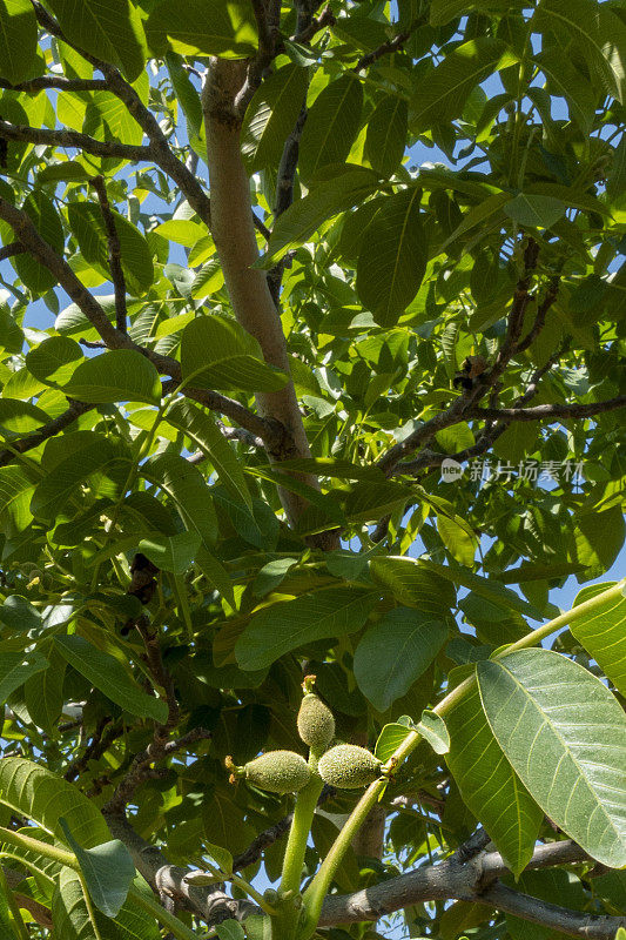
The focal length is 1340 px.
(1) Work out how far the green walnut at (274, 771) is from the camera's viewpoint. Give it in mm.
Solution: Depth: 477 millimeters.
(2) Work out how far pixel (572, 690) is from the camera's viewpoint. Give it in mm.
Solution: Depth: 470 millimeters.
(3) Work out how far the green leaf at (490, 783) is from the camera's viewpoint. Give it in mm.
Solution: Depth: 495 millimeters.
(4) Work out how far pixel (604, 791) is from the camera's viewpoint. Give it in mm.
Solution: Depth: 446 millimeters.
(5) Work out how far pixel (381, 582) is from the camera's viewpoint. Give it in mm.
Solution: Depth: 629 millimeters.
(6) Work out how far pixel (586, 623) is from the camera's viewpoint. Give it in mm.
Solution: Depth: 493 millimeters.
